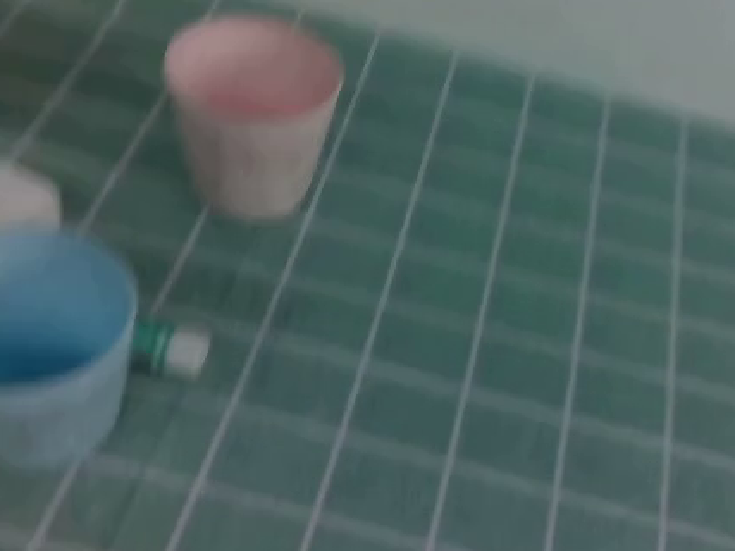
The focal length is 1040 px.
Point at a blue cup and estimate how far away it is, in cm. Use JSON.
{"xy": [31, 307], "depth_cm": 41.7}
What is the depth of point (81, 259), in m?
0.411
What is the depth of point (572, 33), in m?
0.641
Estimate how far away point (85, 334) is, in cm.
43.0
